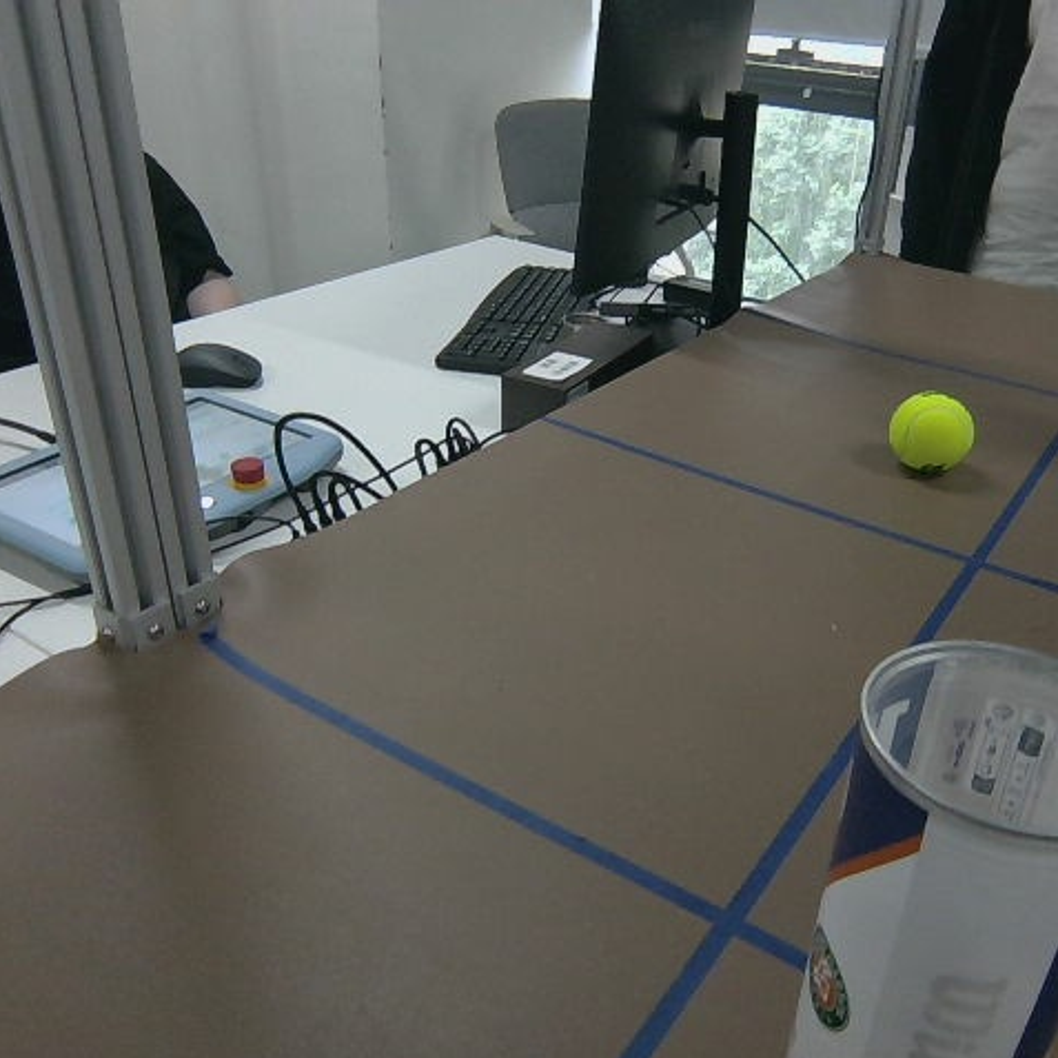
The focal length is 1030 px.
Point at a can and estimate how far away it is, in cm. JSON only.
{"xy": [1005, 788], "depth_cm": 30.2}
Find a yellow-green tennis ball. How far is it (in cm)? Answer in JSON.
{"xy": [932, 426], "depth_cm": 85.7}
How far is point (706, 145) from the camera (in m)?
1.369
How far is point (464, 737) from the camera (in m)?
0.558
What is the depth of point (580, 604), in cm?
67.7
